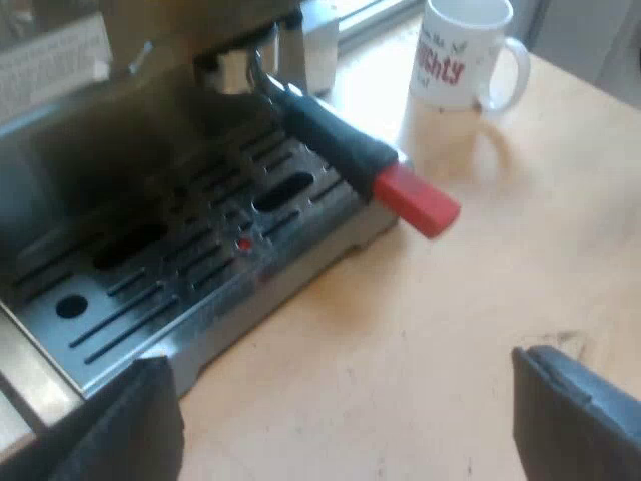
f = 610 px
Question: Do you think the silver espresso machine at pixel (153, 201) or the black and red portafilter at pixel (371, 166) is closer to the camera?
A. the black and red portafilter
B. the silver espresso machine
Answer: A.

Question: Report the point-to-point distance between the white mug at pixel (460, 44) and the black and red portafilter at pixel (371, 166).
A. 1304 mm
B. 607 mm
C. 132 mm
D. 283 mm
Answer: D.

